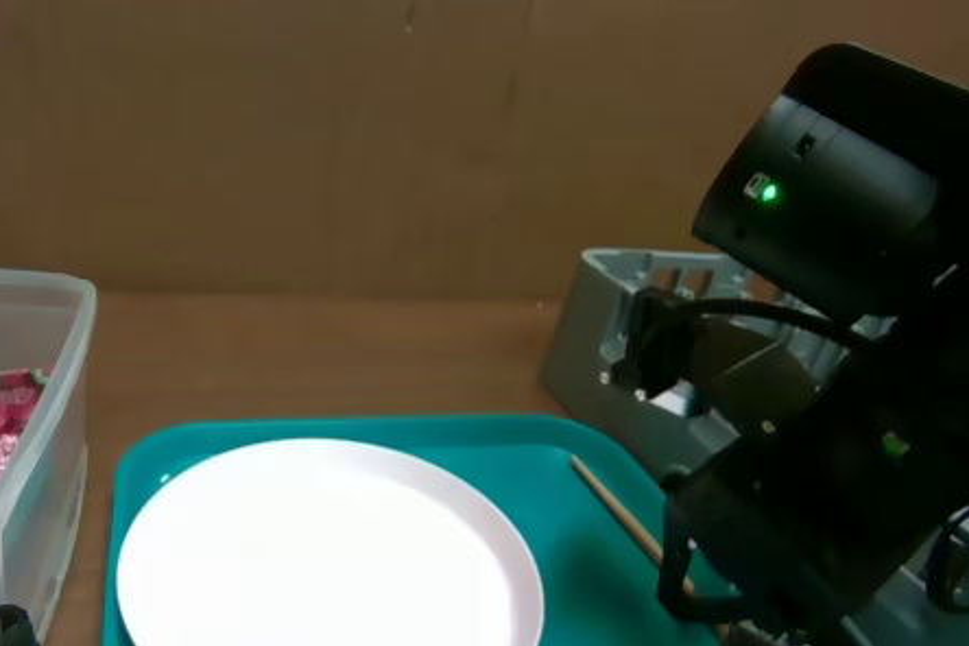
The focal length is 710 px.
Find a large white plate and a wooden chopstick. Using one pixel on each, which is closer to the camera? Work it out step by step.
Large white plate: pixel (332, 599), depth ≈ 32.1 cm
Wooden chopstick: pixel (644, 537), depth ≈ 39.5 cm
Compare the depths: 32.1 < 39.5
Closer: large white plate
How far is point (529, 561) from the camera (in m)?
0.34
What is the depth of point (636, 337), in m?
0.31
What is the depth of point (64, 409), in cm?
26.1
